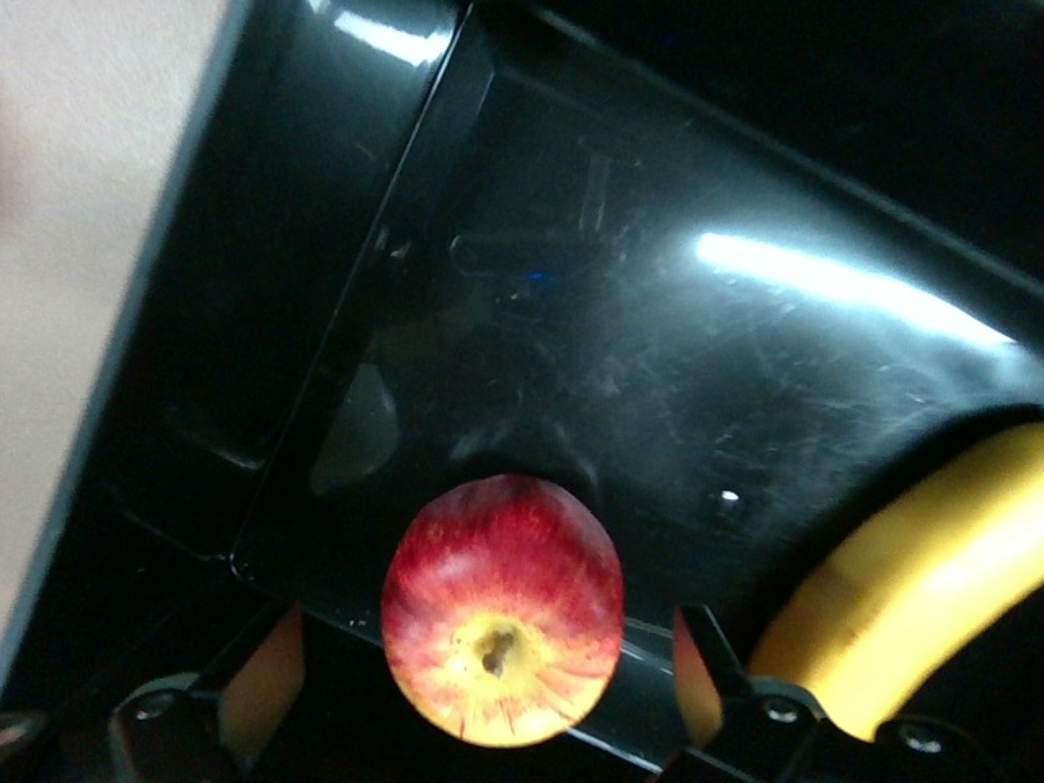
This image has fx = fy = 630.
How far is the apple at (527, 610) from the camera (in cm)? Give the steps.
Physical size ≈ 6.4 cm
Opposite edges: (380, 610), (622, 610)
Size in the image = 622 - 380 = 242 px
Depth = focal length * physical size / size in the image = 630 * 6.4 / 242 = 16.7 cm
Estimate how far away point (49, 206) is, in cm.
20.8
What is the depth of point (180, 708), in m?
0.104
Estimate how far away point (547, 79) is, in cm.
19.2
